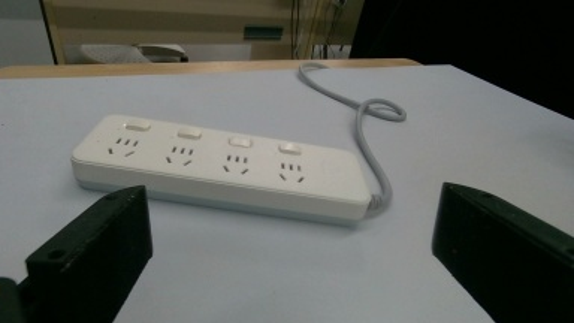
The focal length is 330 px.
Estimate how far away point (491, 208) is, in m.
0.08
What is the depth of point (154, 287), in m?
0.19
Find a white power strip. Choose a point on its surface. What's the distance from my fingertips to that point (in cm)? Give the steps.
Where the fingertips would meet: at (285, 201), depth: about 11.4 cm
White power strip: at (220, 169), depth: about 23.7 cm
Ahead = object depth - fingertip depth = 23.7 - 11.4 = 12.3 cm
Right of the fingertips: about -3.7 cm
Down from the fingertips: about -1.5 cm
Total distance = sqrt(ahead^2 + right^2 + down^2) = sqrt(12.3^2 + (-3.7)^2 + (-1.5)^2) = 12.9 cm
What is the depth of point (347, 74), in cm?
54.2
